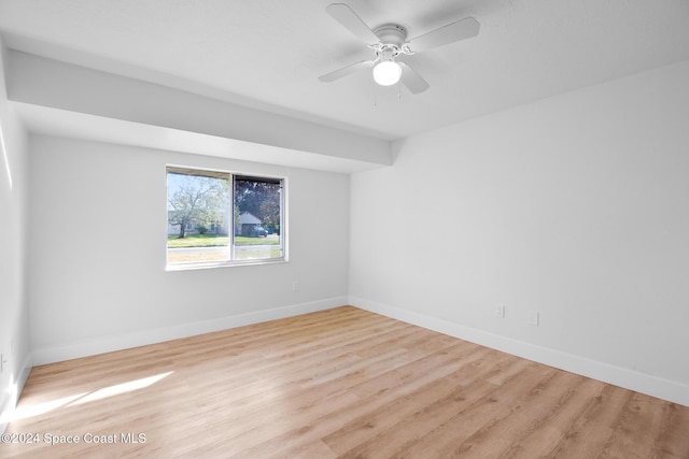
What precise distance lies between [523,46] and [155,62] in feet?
8.40

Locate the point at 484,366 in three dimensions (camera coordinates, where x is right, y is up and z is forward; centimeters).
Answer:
(127, -124, 292)

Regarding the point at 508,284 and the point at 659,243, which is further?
the point at 508,284

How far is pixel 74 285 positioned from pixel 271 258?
209 cm

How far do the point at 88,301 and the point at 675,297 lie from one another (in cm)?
490

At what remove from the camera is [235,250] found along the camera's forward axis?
4.12m

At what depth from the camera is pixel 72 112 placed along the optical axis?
235 centimetres

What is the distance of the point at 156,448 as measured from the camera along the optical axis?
5.84ft

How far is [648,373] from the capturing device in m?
2.44

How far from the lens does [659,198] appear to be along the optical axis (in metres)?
2.43

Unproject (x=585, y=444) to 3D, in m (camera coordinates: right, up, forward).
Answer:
(1.39, -1.25, 1.86)

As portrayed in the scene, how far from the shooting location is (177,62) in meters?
2.34

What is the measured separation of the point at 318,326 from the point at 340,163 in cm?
211

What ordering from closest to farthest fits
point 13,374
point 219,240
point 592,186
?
point 13,374 < point 592,186 < point 219,240

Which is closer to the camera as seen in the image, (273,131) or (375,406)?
(375,406)

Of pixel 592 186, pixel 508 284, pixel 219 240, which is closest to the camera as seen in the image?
pixel 592 186

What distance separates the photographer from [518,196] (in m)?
3.19

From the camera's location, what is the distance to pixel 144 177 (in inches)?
131

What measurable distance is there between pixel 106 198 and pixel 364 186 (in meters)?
3.17

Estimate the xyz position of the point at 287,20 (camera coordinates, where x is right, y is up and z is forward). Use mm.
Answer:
(-330, 1219, 1881)

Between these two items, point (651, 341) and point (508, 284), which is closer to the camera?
point (651, 341)

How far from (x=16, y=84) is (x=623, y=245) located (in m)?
4.58

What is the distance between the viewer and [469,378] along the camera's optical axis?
267 cm
